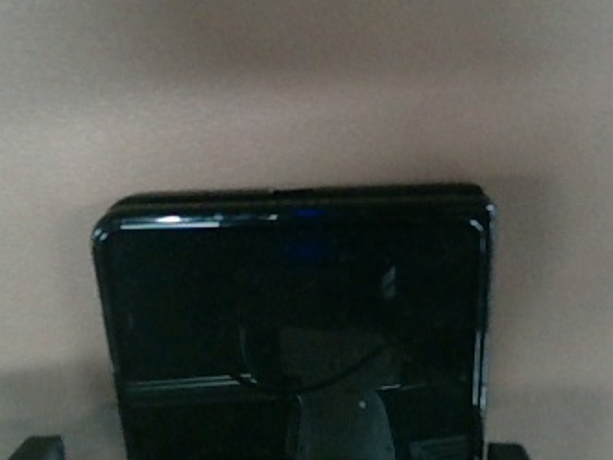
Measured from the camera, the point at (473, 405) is 13.8 centimeters away.
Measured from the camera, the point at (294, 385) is 13.7 centimeters away.
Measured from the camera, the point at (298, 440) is 14.1 centimeters away.
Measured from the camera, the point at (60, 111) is 12.5 centimeters away.
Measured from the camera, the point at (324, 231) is 12.5 centimeters away.
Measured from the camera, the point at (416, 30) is 11.8 centimeters away.
